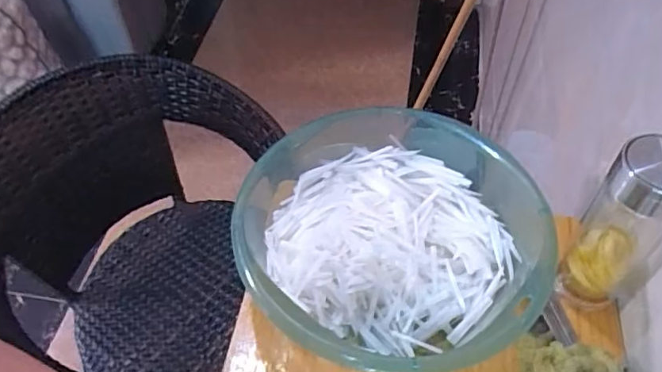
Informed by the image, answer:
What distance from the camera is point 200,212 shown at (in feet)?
3.621

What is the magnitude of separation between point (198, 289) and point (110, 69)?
41.1cm

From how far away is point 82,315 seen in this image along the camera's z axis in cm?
96.1

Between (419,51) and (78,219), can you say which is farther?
(419,51)

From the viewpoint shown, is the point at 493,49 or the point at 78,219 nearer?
the point at 78,219

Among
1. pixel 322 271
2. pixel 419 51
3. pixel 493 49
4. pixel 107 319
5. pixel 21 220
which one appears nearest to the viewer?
pixel 322 271

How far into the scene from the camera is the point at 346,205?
59.9 centimetres

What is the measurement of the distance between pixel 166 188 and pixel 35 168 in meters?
0.238

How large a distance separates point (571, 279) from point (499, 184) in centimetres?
12.7

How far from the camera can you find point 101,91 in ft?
3.041

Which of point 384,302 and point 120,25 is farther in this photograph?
point 120,25

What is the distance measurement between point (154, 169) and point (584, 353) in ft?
2.587

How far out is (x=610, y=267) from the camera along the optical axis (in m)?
0.548

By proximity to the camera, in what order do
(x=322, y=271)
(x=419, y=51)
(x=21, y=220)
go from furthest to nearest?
(x=419, y=51), (x=21, y=220), (x=322, y=271)

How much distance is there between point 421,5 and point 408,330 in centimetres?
186.0

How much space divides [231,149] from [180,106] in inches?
28.73

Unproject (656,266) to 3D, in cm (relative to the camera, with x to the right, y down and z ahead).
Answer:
(30.5, 7.6, 51.8)

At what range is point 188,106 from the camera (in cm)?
100.1

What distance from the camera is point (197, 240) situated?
41.93 inches

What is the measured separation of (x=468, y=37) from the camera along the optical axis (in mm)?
1934

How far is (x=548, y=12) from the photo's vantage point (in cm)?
115.2

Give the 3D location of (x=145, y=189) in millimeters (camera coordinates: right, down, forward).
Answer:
(-346, 8, 1024)

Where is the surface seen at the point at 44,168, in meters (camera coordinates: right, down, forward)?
(-0.470, -0.028, 0.897)
